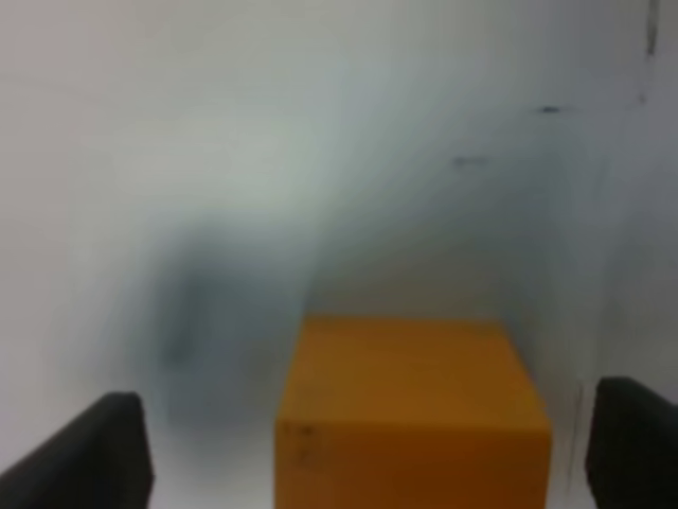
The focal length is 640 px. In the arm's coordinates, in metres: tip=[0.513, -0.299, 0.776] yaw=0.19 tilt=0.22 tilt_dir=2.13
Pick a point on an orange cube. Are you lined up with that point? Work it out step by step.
Orange cube: pixel (413, 415)
Where the gripper would land: (354, 416)
Offset right in the image ≈ 0.009 m
Offset up in the image ≈ 0.010 m
Image right, in the arm's axes = (cos(yaw), sin(yaw)) = (cos(0.19), sin(0.19)) = (0.982, 0.189)
Image up, in the arm's axes = (-sin(yaw), cos(yaw)) = (-0.189, 0.982)
Move = offset right × image right + offset up × image up = 0.009 × (0.982, 0.189) + 0.010 × (-0.189, 0.982) = (0.007, 0.012) m
New position = tip + move = (0.513, -0.299) + (0.007, 0.012) = (0.520, -0.287) m
Length of the move = √(0.007² + 0.012²) = 0.014 m
Lined up (within 0.02 m)? 0.014 < 0.02, so yes
